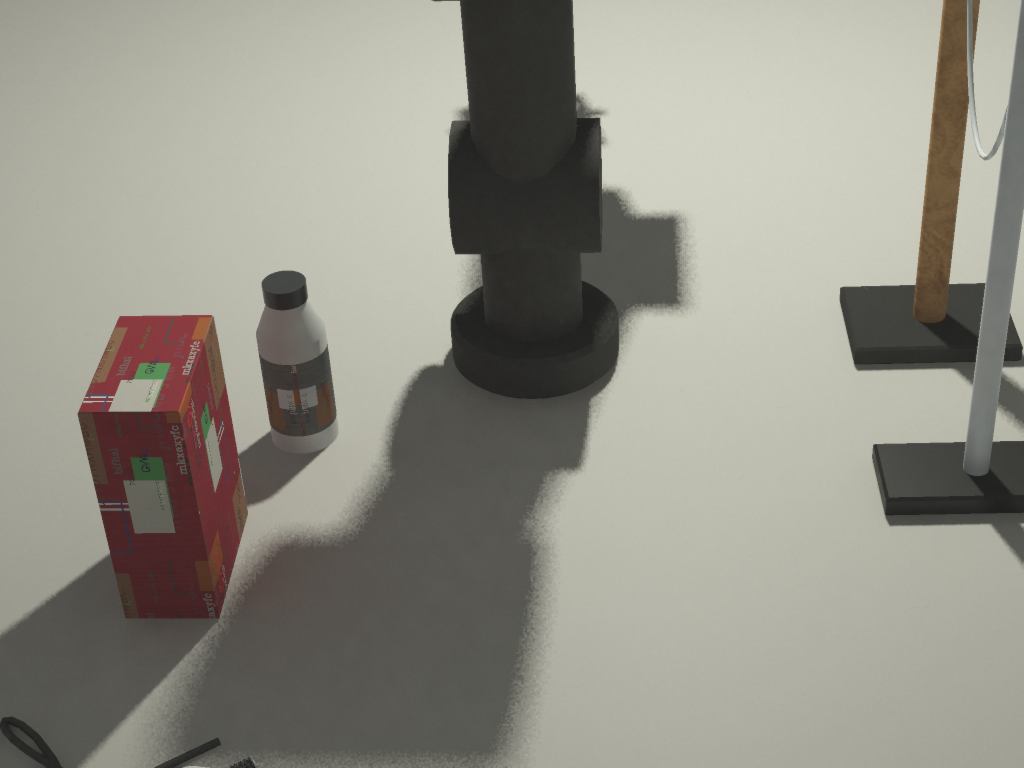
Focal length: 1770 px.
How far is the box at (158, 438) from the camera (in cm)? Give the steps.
Real span ≈ 19.0 cm
Endpoints: (137, 316), (189, 617)
Span in pixels = sqrt((189 - 137)^2 + (617 - 316)^2) = 305 px
Depth = focal length * real span / span in pixels = 1770 * 19.0 / 305 = 110.3 cm
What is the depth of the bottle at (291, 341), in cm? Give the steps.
Real span ≈ 13.2 cm
Endpoints: (282, 271), (307, 452)
Span in pixels = sqrt((307 - 282)^2 + (452 - 271)^2) = 183 px
Depth = focal length * real span / span in pixels = 1770 * 13.2 / 183 = 127.7 cm
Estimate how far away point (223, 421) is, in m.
1.118
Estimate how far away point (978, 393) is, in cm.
112.3
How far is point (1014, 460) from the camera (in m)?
1.170
